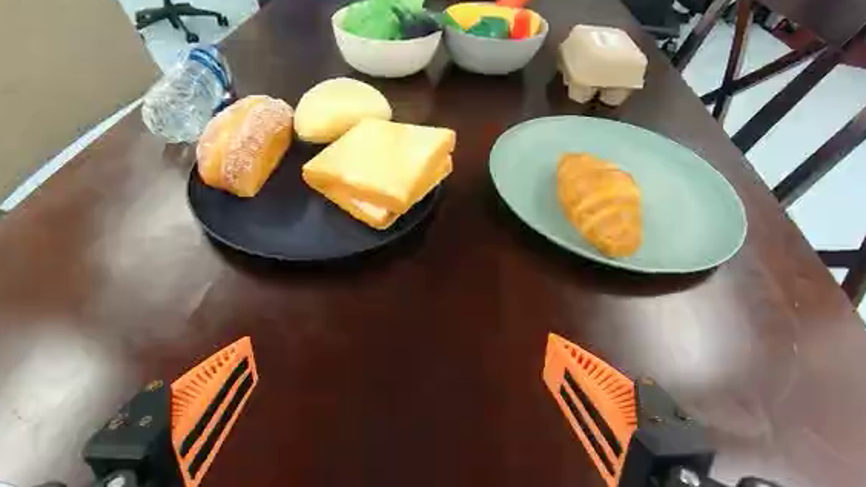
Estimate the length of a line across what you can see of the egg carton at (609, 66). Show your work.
True size ≈ 11.7 cm
Edges: (558, 61), (645, 70)
Apparent size = √((645 - 558)² + (70 - 61)²) = 87 px
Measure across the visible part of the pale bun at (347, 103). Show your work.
True size ≈ 10.2 cm
Edges: (293, 125), (378, 92)
Apparent size = √((378 - 293)² + (125 - 92)²) = 91 px
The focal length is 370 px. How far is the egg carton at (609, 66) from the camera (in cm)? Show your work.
Distance from the camera = focal length × true size / apparent size = 370 × 11.7 / 87 = 49.8 cm
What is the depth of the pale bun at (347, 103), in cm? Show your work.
Distance from the camera = focal length × true size / apparent size = 370 × 10.2 / 91 = 41.5 cm
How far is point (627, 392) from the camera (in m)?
0.13
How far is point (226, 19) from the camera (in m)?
2.55
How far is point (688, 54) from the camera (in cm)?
89.3
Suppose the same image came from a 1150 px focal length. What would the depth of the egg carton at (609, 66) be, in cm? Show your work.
Distance from the camera = focal length × true size / apparent size = 1150 × 11.7 / 87 = 154.7 cm
